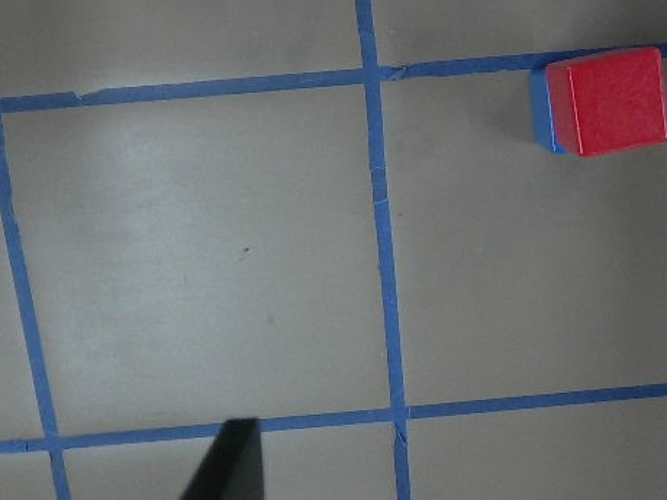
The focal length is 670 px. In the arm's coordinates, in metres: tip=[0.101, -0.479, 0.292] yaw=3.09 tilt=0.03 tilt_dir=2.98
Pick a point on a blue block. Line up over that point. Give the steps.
Blue block: at (543, 121)
Where the gripper would land: (417, 222)
Gap right in the image ≈ 0.078 m
Gap up in the image ≈ 0.066 m
Image right, in the arm's axes = (cos(yaw), sin(yaw)) = (cos(3.09), sin(3.09)) = (-0.999, 0.052)
Image up, in the arm's axes = (-sin(yaw), cos(yaw)) = (-0.052, -0.999)
Move = gap right × image right + gap up × image up = 0.078 × (-0.999, 0.052) + 0.066 × (-0.052, -0.999) = (-0.081, -0.062) m
Target = tip + move = (0.101, -0.479) + (-0.081, -0.062) = (0.020, -0.541) m
Length of the move = √((-0.081)² + (-0.062)²) = 0.102 m
Lined up before the move (within 0.02 m)? 0.102 ≥ 0.02, so no
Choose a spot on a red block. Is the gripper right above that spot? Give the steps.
Red block: at (606, 96)
Where the gripper would land: (417, 222)
Gap right in the image ≈ 0.097 m
Gap up in the image ≈ 0.080 m
Image right, in the arm's axes = (cos(yaw), sin(yaw)) = (cos(3.09), sin(3.09)) = (-0.999, 0.052)
Image up, in the arm's axes = (-sin(yaw), cos(yaw)) = (-0.052, -0.999)
Move = gap right × image right + gap up × image up = 0.097 × (-0.999, 0.052) + 0.080 × (-0.052, -0.999) = (-0.101, -0.075) m
Target = tip + move = (0.101, -0.479) + (-0.101, -0.075) = (0.000, -0.554) m
Length of the move = √((-0.101)² + (-0.075)²) = 0.126 m
Lined up (within 0.02 m)? 0.126 ≥ 0.02, so no
